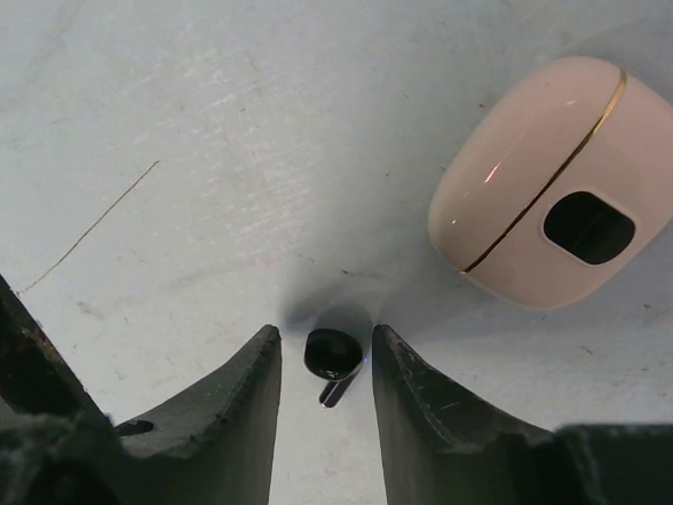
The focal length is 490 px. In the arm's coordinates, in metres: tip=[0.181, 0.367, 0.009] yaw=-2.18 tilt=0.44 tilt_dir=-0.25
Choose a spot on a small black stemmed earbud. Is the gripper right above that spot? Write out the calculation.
Small black stemmed earbud: pixel (334, 352)
Going straight down, the gripper lands at: (324, 334)
Error right in the image ≈ 0.004 m
Error up in the image ≈ -0.004 m
Image right, in the arm's axes = (cos(yaw), sin(yaw)) = (cos(-2.18), sin(-2.18)) = (-0.572, -0.820)
Image up, in the arm's axes = (-sin(yaw), cos(yaw)) = (0.820, -0.572)
Move = error right × image right + error up × image up = 0.004 × (-0.572, -0.820) + (-0.004) × (0.820, -0.572) = (-0.006, -0.001) m
New position = tip + move = (0.181, 0.367) + (-0.006, -0.001) = (0.175, 0.366) m
Distance to move = √((-0.006)² + (-0.001)²) = 0.006 m
Lined up (within 0.02 m)? 0.006 < 0.02, so yes
